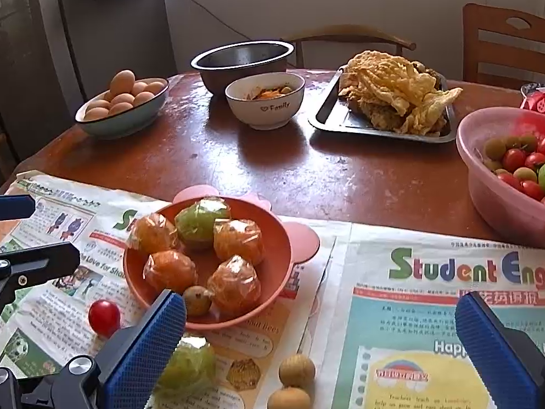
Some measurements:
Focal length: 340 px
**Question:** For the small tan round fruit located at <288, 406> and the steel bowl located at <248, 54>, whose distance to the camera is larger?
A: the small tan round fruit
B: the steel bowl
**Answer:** B

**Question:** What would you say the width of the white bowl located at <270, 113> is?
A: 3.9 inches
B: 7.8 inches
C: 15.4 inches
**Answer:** A

